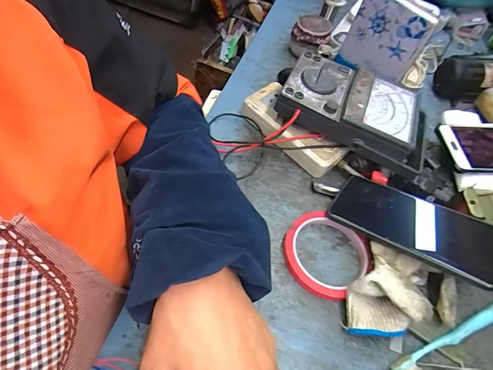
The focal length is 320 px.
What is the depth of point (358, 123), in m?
0.390
